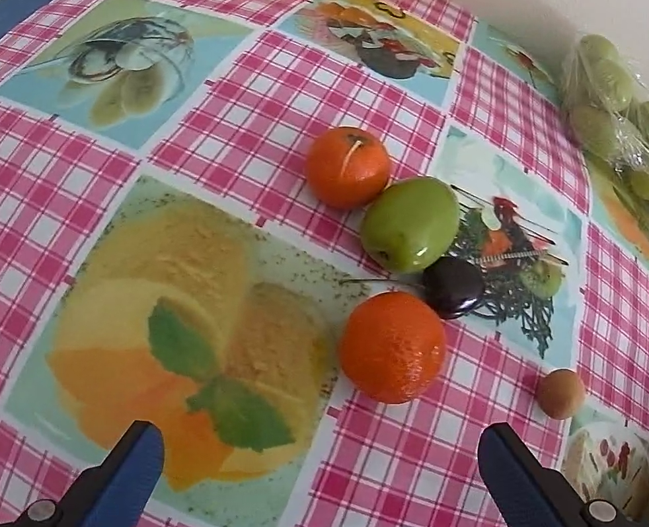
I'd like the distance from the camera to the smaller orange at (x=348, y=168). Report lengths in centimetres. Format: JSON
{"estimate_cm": 16.2}

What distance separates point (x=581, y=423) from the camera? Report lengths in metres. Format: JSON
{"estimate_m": 0.181}

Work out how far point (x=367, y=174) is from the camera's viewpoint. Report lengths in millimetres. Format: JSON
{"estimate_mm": 164}

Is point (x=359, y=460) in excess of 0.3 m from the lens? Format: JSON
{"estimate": false}

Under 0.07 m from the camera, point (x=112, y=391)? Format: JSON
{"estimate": false}

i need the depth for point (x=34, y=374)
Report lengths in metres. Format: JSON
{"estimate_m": 0.121}

